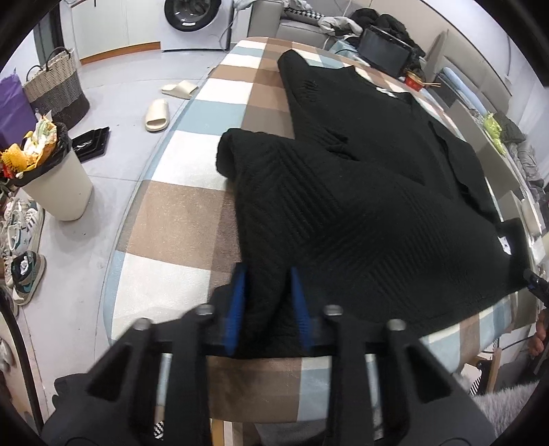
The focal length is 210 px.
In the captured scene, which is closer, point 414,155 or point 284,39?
point 414,155

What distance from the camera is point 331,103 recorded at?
0.702ft

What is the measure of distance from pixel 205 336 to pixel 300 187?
0.306 ft

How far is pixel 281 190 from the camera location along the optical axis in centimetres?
12.0

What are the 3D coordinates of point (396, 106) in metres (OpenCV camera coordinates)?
(0.226, -0.191, 0.281)

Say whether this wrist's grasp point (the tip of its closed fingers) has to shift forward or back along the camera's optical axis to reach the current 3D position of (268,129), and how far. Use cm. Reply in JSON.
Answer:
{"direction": "forward", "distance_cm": 8.0}

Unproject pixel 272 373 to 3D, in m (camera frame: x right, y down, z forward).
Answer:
(0.003, 0.101, 0.109)

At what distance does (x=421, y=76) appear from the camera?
34.95 inches

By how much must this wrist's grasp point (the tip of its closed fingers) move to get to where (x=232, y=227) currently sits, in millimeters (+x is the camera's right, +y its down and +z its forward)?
(-25, -26, 21)

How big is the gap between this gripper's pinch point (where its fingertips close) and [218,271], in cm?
3.2

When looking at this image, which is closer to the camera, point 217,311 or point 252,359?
point 217,311

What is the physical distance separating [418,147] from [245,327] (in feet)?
0.95

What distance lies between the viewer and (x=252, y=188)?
11.5 centimetres

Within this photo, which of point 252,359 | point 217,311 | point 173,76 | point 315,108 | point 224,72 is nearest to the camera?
point 217,311

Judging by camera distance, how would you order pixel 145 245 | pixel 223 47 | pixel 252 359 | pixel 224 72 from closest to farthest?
1. pixel 252 359
2. pixel 145 245
3. pixel 224 72
4. pixel 223 47

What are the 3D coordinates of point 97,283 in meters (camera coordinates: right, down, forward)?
(-0.533, 0.215, 0.483)

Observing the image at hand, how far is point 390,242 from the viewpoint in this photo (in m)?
0.12

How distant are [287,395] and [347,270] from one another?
0.09 m

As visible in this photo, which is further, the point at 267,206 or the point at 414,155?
the point at 414,155

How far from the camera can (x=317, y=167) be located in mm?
126

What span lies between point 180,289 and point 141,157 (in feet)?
2.65

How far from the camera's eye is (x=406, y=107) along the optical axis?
0.990 ft

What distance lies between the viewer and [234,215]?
0.16 metres

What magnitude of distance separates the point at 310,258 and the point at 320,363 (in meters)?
0.08

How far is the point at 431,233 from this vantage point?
123 mm

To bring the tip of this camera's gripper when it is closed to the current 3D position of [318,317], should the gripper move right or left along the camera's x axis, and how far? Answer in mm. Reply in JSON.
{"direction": "right", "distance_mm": 20}
